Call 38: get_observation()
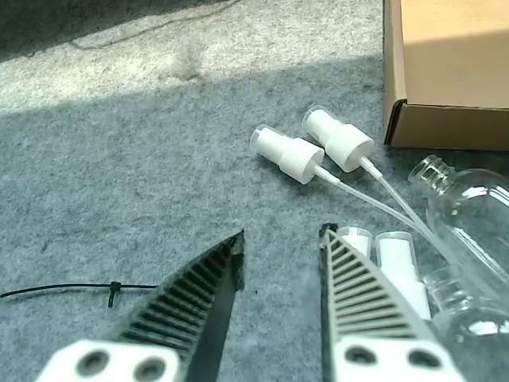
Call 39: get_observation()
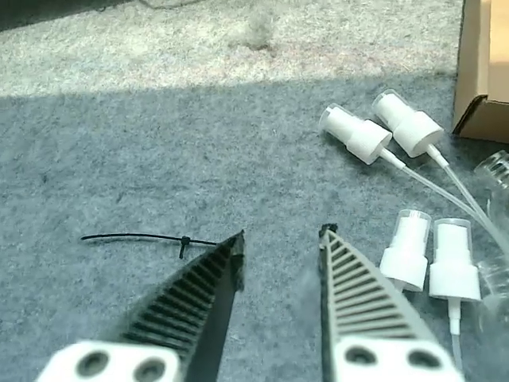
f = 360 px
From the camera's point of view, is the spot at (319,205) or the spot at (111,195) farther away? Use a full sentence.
Comparing the spot at (111,195) with the spot at (319,205), the object at greater depth is the spot at (111,195).
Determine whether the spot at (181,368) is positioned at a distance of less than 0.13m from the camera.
Yes.
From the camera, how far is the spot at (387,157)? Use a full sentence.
The distance between the lens and the spot at (387,157) is 0.213m.
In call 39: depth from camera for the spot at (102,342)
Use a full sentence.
The distance from the camera to the spot at (102,342) is 0.081m.
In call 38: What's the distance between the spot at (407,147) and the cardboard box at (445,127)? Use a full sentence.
In the real scene, the spot at (407,147) and the cardboard box at (445,127) are separated by 0.029m, point to point.
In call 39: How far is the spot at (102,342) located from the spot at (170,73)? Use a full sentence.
In the real scene, the spot at (102,342) and the spot at (170,73) are separated by 0.241m, point to point.
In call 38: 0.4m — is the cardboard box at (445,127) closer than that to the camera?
Yes.
